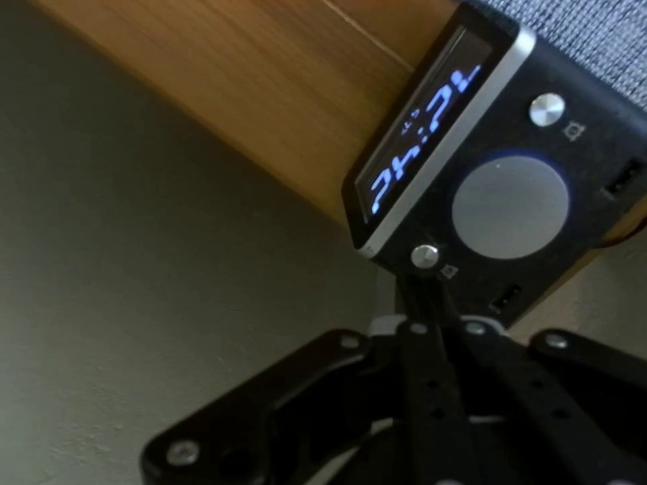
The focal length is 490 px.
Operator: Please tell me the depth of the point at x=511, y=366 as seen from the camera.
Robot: 4.0 in
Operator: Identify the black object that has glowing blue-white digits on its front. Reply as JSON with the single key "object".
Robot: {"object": "digital clock"}
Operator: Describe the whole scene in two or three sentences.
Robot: A black digital clock with a lit display and a round grey disc on top sits at the edge of a brown wooden surface, next to some grey woven fabric. A black mechanical gripper reaches in from the bottom of the view, with its tip close to the clock. A plain greyish surface fills the left side.
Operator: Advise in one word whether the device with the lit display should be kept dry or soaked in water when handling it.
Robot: Dry
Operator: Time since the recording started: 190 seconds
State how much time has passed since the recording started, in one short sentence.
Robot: 190 seconds have passed since the recording started.
